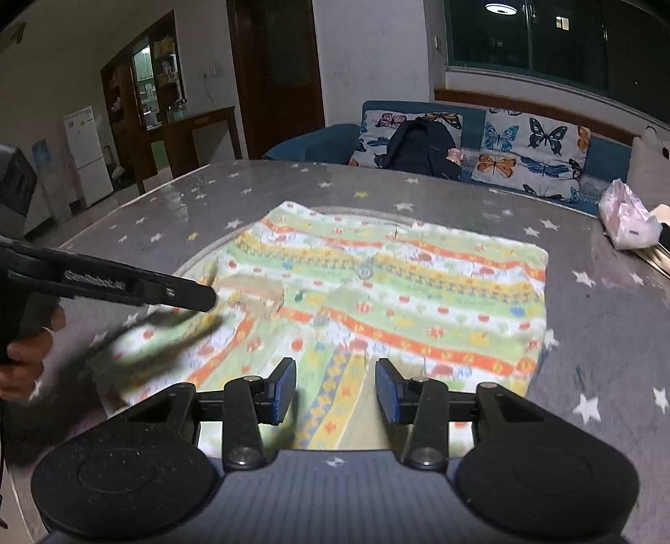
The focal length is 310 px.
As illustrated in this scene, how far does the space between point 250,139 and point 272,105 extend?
37.3 cm

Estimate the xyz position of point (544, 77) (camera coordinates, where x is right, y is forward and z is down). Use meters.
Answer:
(1.612, 1.555, -1.628)

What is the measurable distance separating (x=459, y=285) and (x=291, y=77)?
105.23 inches

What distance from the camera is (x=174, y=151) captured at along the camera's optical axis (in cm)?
246.8

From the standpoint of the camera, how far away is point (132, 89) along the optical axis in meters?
2.964

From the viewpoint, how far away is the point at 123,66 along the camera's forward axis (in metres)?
2.692

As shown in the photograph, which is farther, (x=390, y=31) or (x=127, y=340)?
(x=390, y=31)

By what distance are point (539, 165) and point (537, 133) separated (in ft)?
0.575

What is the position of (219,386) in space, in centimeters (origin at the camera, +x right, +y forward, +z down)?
(-7.1, 17.8, 6.0)

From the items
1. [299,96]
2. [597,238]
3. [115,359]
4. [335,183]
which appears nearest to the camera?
[115,359]

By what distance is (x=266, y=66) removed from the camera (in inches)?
88.42

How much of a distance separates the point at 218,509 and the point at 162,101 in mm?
3971

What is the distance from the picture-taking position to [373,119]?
168.0cm

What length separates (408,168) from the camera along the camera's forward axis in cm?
131.7

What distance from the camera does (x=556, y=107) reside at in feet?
4.826

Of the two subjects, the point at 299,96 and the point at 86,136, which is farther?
the point at 86,136

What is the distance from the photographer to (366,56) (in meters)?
1.626
